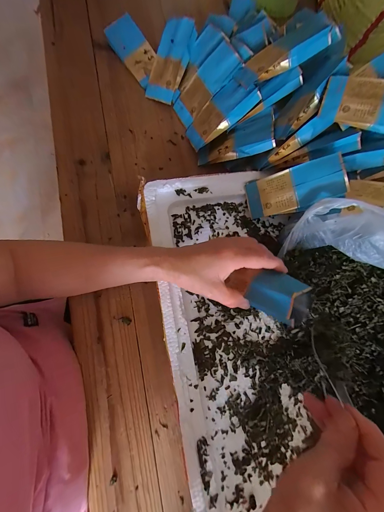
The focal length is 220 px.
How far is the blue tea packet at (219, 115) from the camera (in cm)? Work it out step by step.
Edge pixels: (190, 143), (254, 84)
Actual span ≈ 14.9 cm
Span in the image = √((254 − 190)² + (143 − 84)²) = 87 px
Depth = focal length × actual span / span in the image = 220 × 14.9 / 87 = 37.7 cm
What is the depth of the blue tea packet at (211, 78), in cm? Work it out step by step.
Edge pixels: (234, 50), (177, 116)
Actual span ≈ 15.0 cm
Span in the image = √((234 − 177)² + (116 − 50)²) = 87 px
Depth = focal length × actual span / span in the image = 220 × 15.0 / 87 = 37.9 cm
